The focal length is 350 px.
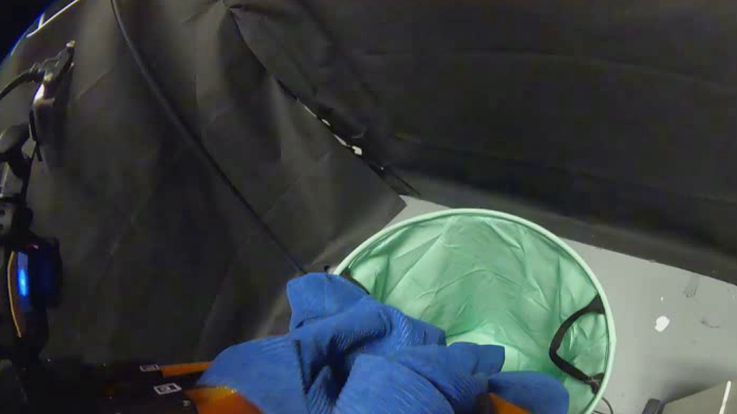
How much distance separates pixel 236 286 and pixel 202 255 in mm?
150

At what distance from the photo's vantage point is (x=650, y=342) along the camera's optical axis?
579 millimetres

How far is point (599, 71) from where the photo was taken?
50.0 centimetres

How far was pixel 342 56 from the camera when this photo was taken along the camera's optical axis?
836mm

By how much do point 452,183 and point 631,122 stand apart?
0.594 metres

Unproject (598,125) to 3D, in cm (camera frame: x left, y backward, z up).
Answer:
(-47.1, -59.3, 22.3)

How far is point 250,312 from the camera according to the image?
0.954 m

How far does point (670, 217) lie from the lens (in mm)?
623

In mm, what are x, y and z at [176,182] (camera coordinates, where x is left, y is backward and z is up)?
(484, -760, 88)

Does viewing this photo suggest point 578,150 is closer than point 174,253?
Yes

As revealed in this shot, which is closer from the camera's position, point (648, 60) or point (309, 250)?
point (648, 60)

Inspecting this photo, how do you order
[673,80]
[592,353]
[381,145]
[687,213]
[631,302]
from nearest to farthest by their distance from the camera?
1. [592,353]
2. [673,80]
3. [687,213]
4. [631,302]
5. [381,145]

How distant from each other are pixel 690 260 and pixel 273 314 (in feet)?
4.261

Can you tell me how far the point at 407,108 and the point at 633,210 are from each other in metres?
0.678

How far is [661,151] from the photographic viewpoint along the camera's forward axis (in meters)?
0.525

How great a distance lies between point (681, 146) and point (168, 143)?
3.767ft

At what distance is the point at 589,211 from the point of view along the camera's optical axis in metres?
0.800

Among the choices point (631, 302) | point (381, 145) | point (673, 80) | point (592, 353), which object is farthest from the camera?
point (381, 145)

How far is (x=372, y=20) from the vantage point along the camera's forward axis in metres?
0.691

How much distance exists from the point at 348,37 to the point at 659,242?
3.447 feet

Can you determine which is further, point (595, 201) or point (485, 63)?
point (595, 201)

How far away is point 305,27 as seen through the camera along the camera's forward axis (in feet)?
2.584

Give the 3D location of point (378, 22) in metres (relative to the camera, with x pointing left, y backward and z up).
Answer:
(0.003, -0.690, 0.488)
